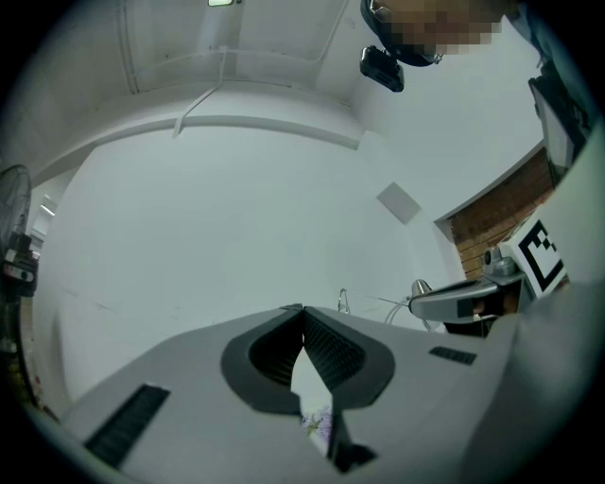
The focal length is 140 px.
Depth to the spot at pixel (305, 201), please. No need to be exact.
60 centimetres.

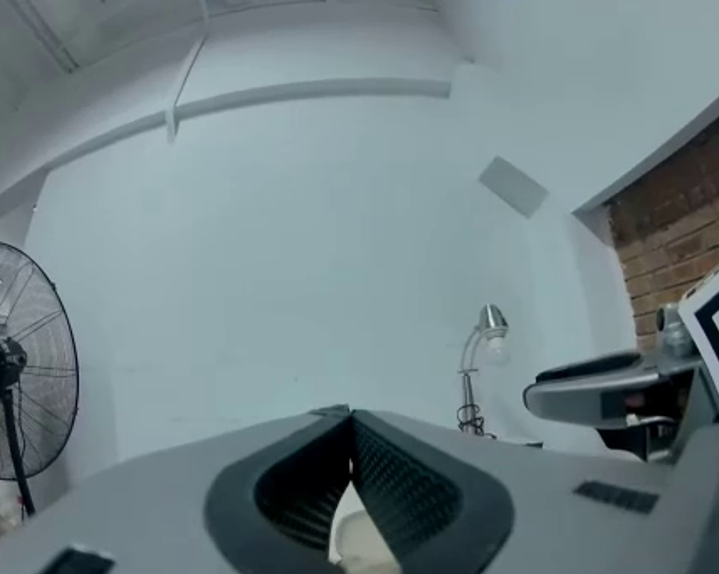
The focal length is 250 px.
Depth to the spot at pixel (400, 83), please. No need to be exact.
91 centimetres.

